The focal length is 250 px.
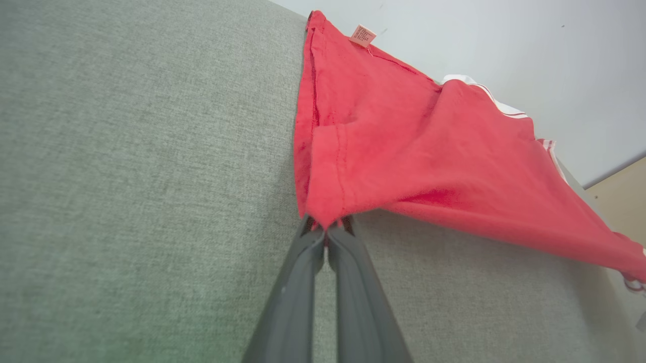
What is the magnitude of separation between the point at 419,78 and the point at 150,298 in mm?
380

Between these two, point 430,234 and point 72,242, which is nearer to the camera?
point 72,242

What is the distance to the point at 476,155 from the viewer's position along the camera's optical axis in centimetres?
25.6

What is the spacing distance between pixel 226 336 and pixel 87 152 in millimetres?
106

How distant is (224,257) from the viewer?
0.373ft

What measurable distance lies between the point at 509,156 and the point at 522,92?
57.2 centimetres

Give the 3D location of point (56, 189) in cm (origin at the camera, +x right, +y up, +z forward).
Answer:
(-11.3, 0.1, 9.7)

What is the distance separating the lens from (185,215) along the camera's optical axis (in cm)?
11.5

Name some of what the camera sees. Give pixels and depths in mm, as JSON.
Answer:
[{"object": "small pinkish tag", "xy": [362, 35], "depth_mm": 317}]

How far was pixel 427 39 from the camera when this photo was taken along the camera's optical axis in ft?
1.799

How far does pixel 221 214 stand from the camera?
122mm

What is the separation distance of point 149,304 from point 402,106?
259 mm

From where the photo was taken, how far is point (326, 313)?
12.3cm

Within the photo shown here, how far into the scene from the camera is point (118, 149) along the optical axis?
0.115m

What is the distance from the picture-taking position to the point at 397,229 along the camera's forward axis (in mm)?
167

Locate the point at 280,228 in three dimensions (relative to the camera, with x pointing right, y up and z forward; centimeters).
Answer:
(-2.3, -1.9, 13.1)

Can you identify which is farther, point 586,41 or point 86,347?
point 586,41

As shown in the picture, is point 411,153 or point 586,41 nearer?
point 411,153
